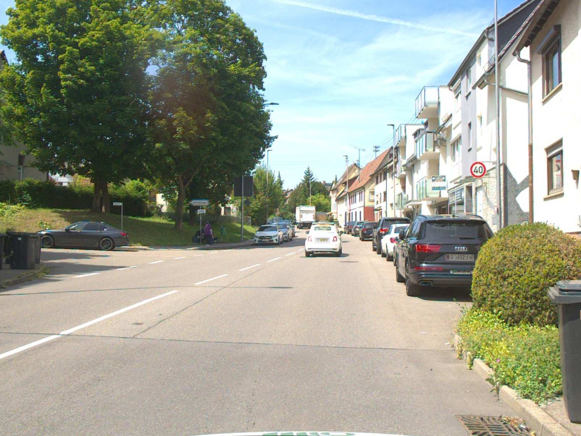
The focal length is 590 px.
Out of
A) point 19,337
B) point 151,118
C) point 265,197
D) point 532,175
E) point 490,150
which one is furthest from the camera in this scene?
point 265,197

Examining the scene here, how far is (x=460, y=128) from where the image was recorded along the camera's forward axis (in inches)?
1193

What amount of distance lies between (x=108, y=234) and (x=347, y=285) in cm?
2028

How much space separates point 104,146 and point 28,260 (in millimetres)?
19204

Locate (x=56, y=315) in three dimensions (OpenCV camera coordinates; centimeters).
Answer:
(-381, 151, 945)

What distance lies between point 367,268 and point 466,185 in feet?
38.0

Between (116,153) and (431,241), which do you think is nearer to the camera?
(431,241)

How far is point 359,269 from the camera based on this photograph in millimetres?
19085

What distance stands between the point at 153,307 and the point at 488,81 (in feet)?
55.7

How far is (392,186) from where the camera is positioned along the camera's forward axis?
6133 cm

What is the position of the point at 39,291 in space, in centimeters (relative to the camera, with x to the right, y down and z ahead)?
(-561, 156, 1299)

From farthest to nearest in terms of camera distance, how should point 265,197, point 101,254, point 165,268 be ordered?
point 265,197 → point 101,254 → point 165,268

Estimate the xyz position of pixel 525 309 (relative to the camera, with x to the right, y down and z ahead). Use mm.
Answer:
(2613, 961, 6572)

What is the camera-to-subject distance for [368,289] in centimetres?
1357

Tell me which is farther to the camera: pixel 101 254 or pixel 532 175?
pixel 101 254

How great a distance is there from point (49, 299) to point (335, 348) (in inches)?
267

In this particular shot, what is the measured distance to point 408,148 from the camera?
4995cm

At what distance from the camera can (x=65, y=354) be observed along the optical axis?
22.4 ft

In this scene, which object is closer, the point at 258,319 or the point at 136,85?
the point at 258,319

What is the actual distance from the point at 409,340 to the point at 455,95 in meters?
26.7

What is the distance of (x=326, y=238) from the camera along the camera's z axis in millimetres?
26384

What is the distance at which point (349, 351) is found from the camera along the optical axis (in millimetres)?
7077

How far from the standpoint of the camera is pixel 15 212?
37.2 meters
